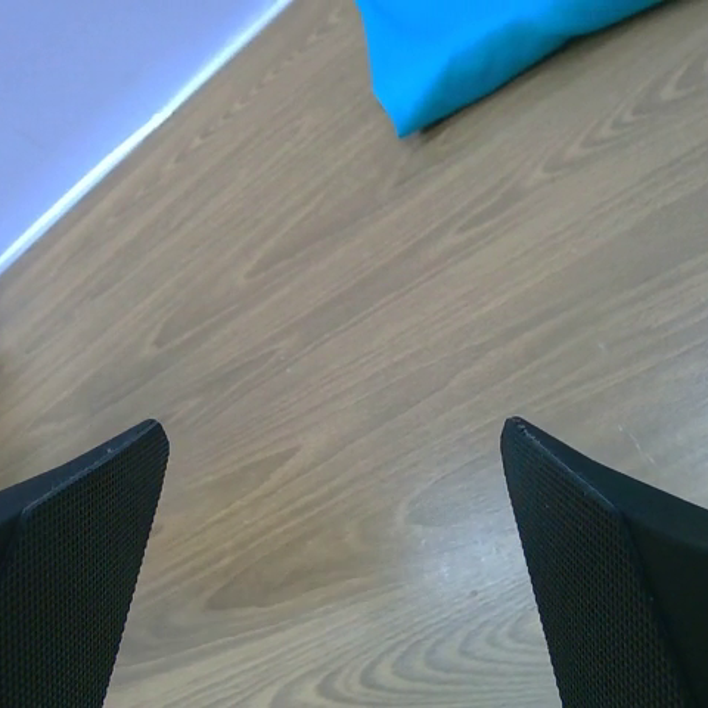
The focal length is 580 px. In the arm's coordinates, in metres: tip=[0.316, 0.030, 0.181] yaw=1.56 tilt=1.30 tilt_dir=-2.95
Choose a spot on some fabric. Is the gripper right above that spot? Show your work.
Fabric: at (440, 52)
Spot straight below the gripper: (538, 497)
Gap right in the image: about -0.014 m
Gap up in the image: about 0.257 m
Image right, in the arm's axes = (cos(yaw), sin(yaw)) = (cos(1.56), sin(1.56)) = (0.011, 1.000)
Image up, in the arm's axes = (-sin(yaw), cos(yaw)) = (-1.000, 0.011)
Move = gap right * image right + gap up * image up = -0.014 * (0.011, 1.000) + 0.257 * (-1.000, 0.011) = (-0.257, -0.011) m
Goal = tip + move = (0.316, 0.030) + (-0.257, -0.011) = (0.059, 0.019) m
Length of the move = sqrt((-0.257)^2 + (-0.011)^2) = 0.257 m
Lined up (within 0.02 m)? 0.257 >= 0.02, so no
